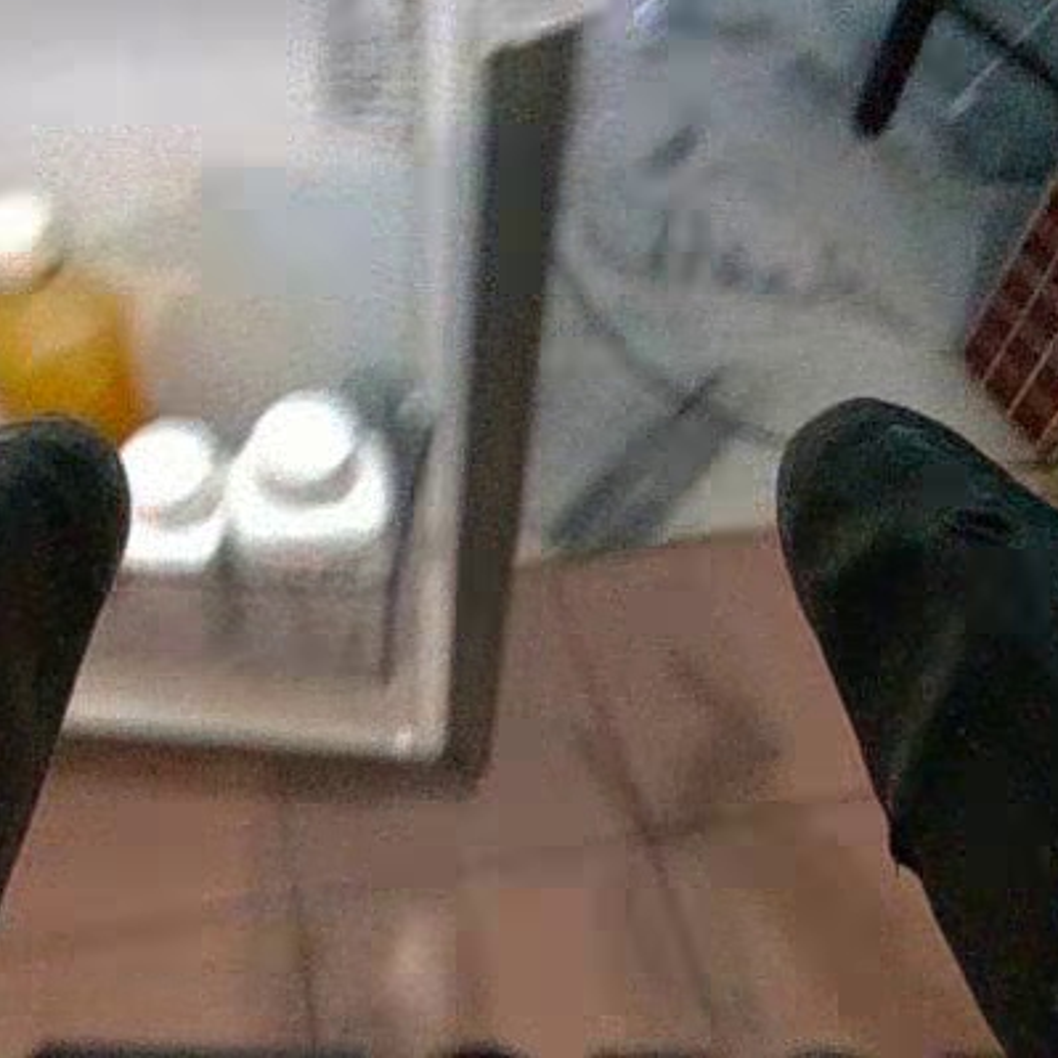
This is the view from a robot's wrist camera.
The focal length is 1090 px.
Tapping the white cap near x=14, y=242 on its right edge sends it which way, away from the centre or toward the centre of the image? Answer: Away from the centre
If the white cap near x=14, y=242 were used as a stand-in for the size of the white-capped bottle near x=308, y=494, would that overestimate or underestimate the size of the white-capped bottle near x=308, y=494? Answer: Underestimate
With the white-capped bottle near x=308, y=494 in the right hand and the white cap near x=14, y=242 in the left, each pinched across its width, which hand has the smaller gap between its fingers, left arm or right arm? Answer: Left arm
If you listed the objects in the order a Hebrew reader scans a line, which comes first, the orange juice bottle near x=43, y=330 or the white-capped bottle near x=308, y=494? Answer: The white-capped bottle
